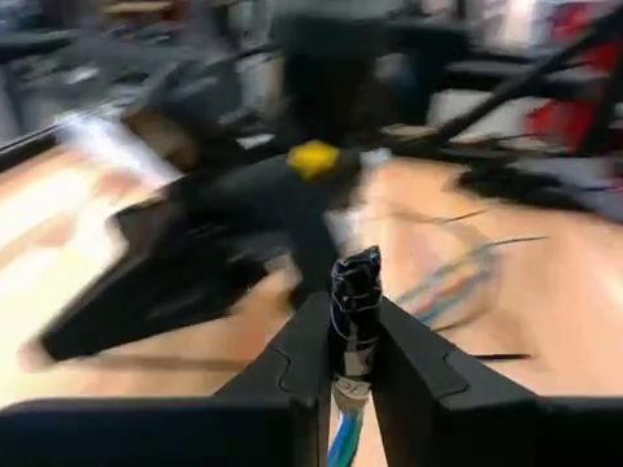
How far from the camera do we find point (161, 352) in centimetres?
26.1

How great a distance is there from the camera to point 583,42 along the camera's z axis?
57.3 centimetres

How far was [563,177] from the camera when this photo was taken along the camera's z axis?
21.93 inches

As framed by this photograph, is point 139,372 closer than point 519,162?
Yes

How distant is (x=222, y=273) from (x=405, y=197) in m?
0.353

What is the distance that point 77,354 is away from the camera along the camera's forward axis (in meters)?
0.177

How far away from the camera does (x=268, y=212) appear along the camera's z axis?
0.163 meters

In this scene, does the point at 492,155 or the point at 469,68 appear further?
the point at 469,68

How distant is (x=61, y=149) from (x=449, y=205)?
1.638 feet

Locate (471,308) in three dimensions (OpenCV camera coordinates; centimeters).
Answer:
(12.6, 5.9, 33.0)

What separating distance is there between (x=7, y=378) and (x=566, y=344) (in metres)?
0.363

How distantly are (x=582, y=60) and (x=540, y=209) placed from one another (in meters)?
0.244

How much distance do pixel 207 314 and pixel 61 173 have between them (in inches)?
15.44

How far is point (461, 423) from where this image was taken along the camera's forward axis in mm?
53

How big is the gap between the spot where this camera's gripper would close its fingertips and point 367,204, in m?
0.382

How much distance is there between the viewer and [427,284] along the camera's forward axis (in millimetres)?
352

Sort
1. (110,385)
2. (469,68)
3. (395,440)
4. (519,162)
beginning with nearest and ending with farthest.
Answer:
(395,440) → (110,385) → (519,162) → (469,68)

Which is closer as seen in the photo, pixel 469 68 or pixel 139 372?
pixel 139 372

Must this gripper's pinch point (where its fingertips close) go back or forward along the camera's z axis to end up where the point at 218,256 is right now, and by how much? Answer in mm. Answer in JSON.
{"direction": "forward", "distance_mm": 87}

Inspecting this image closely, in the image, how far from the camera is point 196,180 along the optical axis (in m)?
0.200

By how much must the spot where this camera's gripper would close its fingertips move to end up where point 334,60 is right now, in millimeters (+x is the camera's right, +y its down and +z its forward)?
(1, -105, 97)

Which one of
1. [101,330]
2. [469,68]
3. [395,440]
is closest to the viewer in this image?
[395,440]

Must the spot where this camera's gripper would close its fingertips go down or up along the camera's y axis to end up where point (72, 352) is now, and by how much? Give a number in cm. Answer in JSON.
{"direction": "down", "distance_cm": 3.0}

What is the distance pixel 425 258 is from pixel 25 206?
38.8 cm

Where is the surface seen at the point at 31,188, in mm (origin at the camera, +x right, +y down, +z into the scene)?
(-296, -47, 441)

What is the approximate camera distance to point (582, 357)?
0.291 metres

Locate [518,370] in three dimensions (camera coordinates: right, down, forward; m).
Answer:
(0.137, 0.091, 0.275)
